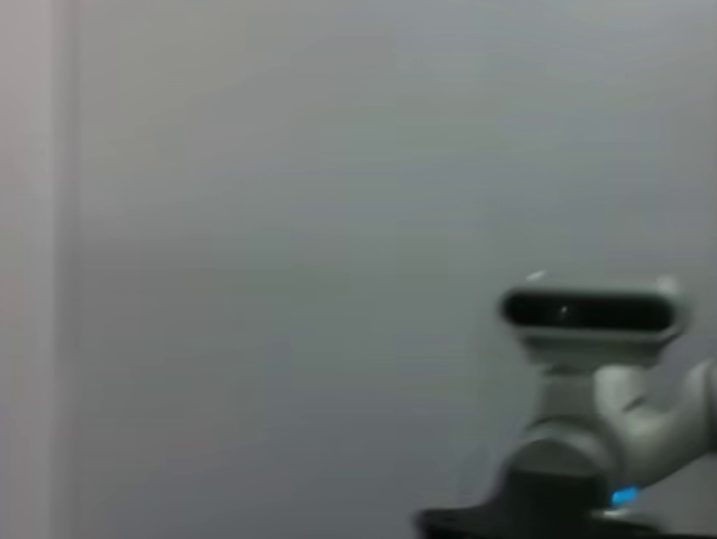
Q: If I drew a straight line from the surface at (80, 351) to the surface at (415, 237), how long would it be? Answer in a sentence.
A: I'd say 325 mm.
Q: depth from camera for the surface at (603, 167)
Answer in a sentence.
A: The camera is 942 mm from the surface at (603, 167).
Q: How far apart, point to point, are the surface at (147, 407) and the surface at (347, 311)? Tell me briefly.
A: 203 mm or so.
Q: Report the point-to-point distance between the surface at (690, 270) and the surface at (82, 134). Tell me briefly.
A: Just about 578 mm.
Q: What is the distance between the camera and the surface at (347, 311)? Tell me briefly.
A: Depth: 923 mm.
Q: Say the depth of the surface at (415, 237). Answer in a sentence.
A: The depth is 928 mm.
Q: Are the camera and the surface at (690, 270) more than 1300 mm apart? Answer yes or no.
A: no
